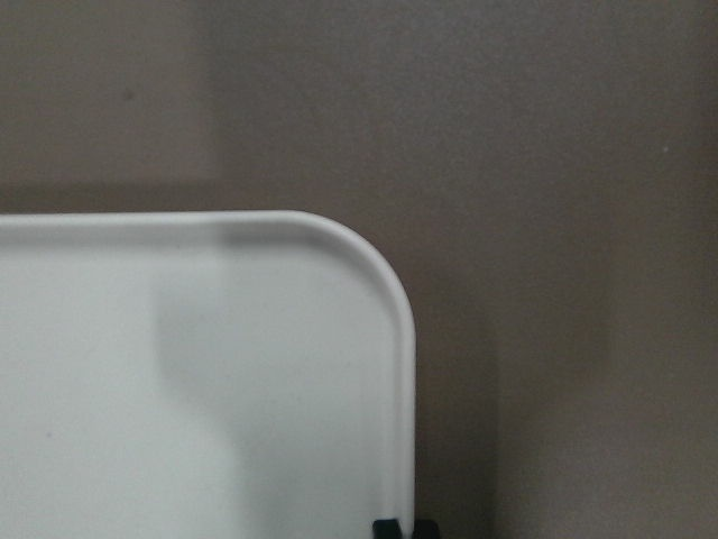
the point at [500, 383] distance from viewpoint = 152 millimetres.
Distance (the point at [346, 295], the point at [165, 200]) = 61 millimetres.
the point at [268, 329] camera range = 155 millimetres.
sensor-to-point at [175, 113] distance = 150 millimetres.
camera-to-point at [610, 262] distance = 144 millimetres.
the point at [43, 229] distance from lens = 158 millimetres.
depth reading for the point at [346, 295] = 152 millimetres.
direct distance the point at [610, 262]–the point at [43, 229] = 167 millimetres.
